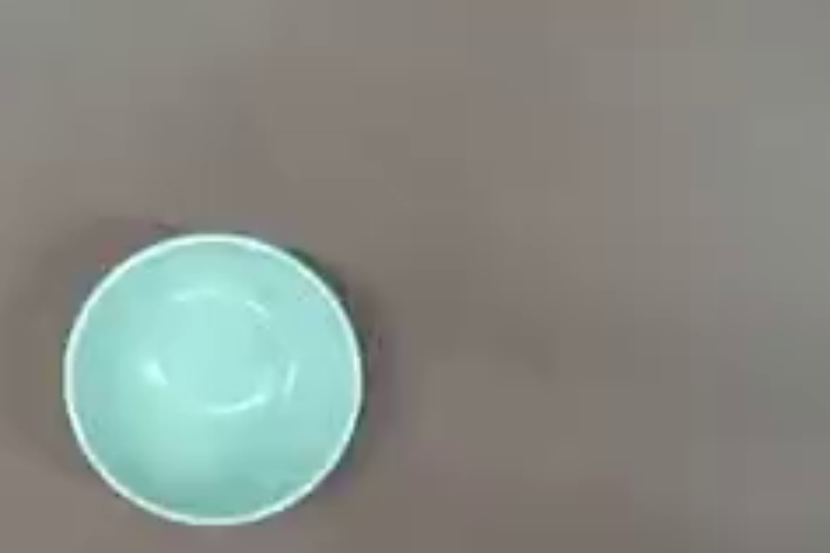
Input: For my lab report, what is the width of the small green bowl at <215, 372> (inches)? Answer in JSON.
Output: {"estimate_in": 5.1}
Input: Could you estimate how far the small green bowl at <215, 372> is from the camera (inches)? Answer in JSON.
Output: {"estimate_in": 23.6}
